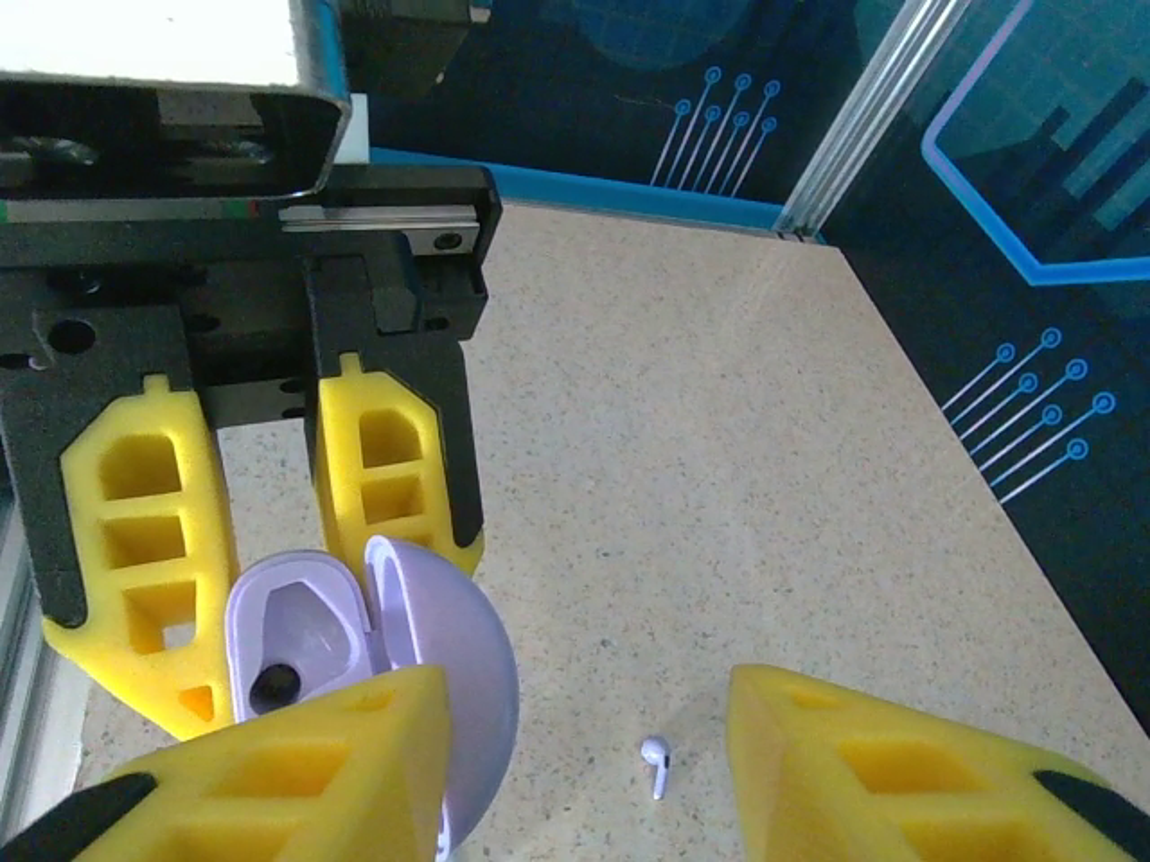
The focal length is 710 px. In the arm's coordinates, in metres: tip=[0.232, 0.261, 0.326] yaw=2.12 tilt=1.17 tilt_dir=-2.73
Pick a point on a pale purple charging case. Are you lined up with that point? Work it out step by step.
Pale purple charging case: pixel (288, 638)
Going straight down, the gripper lands: below the image
Error right in the image ≈ -0.042 m
Error up in the image ≈ 0.013 m
Image right, in the arm's axes = (cos(yaw), sin(yaw)) = (cos(2.12), sin(2.12)) = (-0.522, 0.853)
Image up, in the arm's axes = (-sin(yaw), cos(yaw)) = (-0.853, -0.522)
Move = error right · image right + error up · image up = -0.042 · (-0.522, 0.853) + 0.013 · (-0.853, -0.522) = (0.011, -0.043) m
New position = tip + move = (0.232, 0.261) + (0.011, -0.043) = (0.243, 0.218) m
Distance to move = √(0.011² + (-0.043)²) = 0.044 m
Lined up (within 0.02 m)? 0.044 ≥ 0.02, so no
